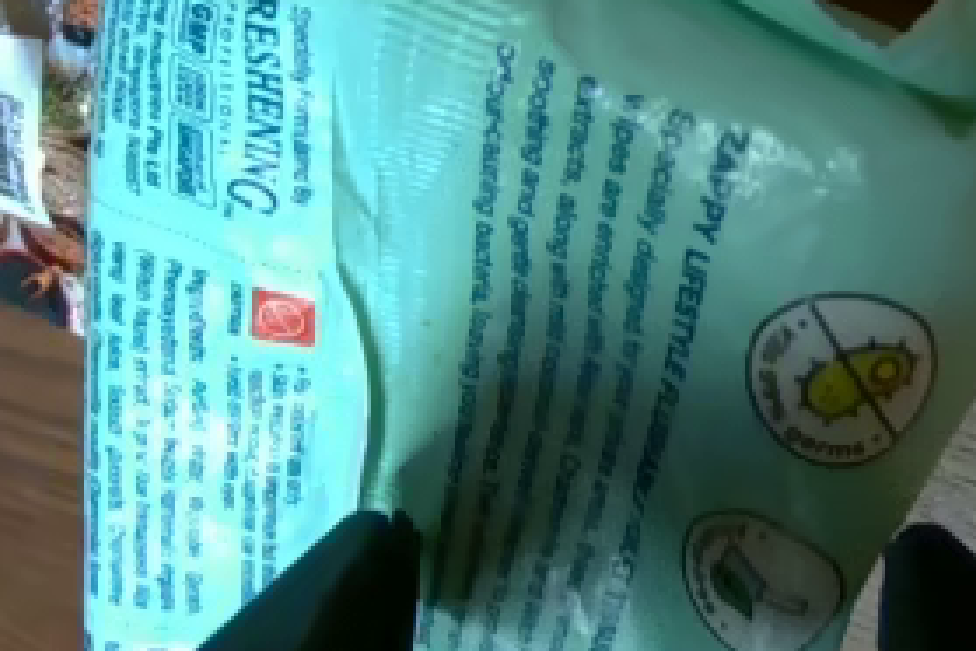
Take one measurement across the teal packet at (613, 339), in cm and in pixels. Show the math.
True size ≈ 7.0 cm
Opposite edges: (93, 163), (938, 449)
Size in the image = sqrt((938 - 93)^2 + (449 - 163)^2) = 892 px
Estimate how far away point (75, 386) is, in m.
0.272
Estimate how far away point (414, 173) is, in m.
0.082
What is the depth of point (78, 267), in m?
0.220
